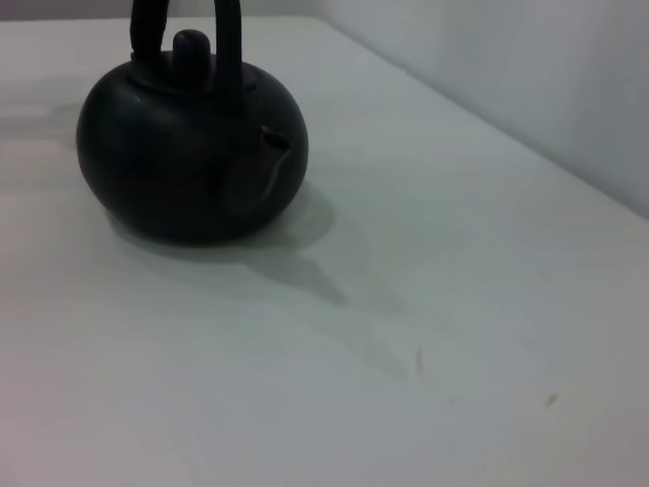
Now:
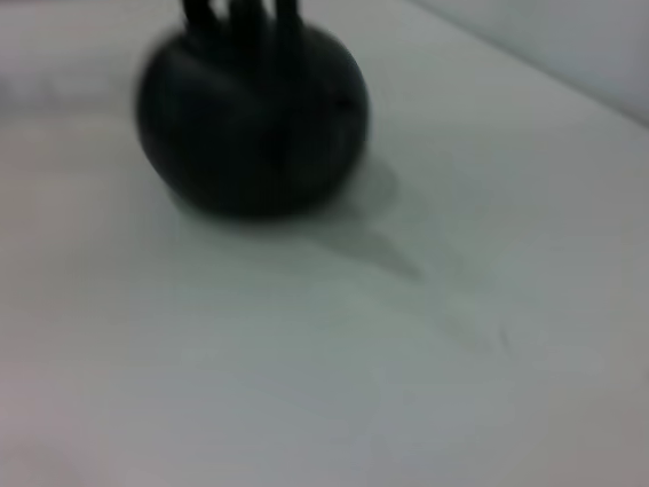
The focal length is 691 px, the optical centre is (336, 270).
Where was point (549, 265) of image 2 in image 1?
[464, 296]
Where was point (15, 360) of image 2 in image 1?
out of view
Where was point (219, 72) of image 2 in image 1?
[161, 106]
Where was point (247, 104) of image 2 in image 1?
[187, 137]
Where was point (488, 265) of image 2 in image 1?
[408, 294]
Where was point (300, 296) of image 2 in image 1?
[231, 318]
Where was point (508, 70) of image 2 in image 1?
[440, 113]
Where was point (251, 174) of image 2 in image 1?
[188, 202]
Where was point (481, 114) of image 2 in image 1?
[412, 153]
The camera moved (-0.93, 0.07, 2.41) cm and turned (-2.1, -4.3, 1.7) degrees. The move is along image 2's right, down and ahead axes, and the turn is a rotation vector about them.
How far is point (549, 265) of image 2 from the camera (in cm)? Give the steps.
In image 1: (464, 296)
Lens distortion: small
Without the rotation = (464, 296) rotated by (2.1, 4.3, -1.7) degrees = (519, 266)
Shift in x = 519 - 549 = -30 px
Pixels from centre = 519 - 336 = 183 px
Depth = (focal length · move right - pixels from centre · move ahead) / shift = (691 · (-0.93) - 183 · 2.41) / (-30) = (-642.63 - 441.03) / (-30) = -1083.66 / (-30) = 36.1 cm
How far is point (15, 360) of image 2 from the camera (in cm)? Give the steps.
In image 1: out of view, so can't triangulate
Depth by eye ≈ 30.2 cm
